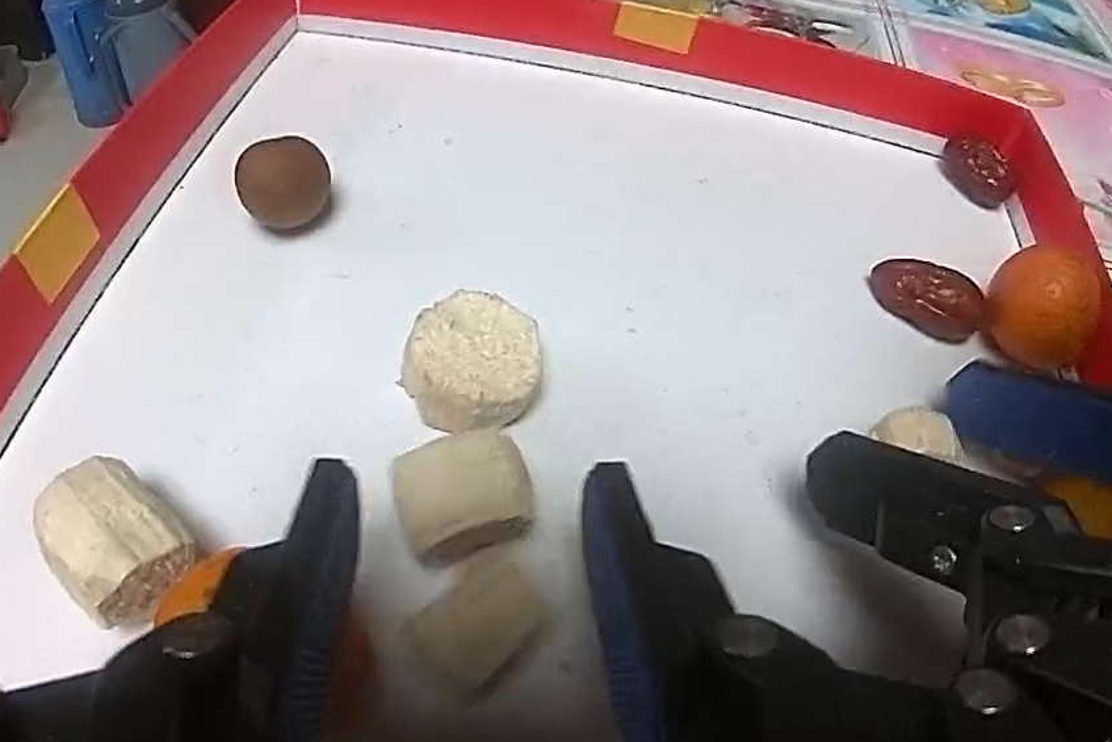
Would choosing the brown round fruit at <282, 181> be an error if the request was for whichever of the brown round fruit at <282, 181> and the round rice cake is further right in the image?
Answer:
yes
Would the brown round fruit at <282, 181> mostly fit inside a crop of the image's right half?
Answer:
no
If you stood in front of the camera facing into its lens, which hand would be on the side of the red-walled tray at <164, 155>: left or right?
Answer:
right
